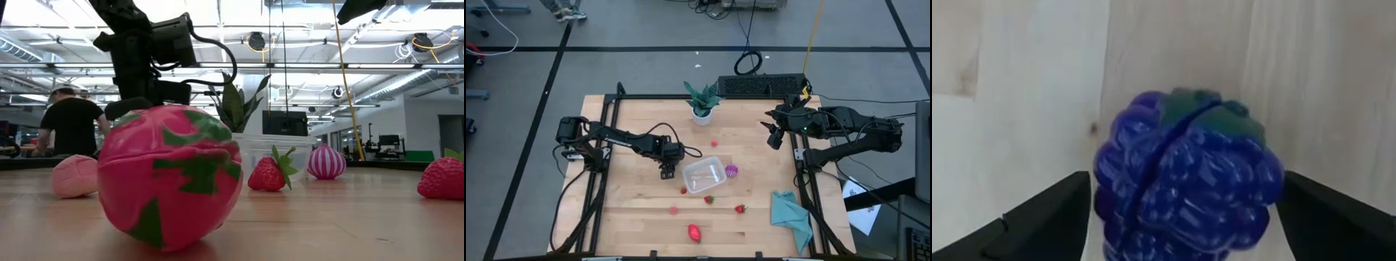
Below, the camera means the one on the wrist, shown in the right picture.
1. Estimate the left/right move needed to align the gripper with the purple berry-shaped toy fruit at [1183, 191].
Left by 0.3 centimeters
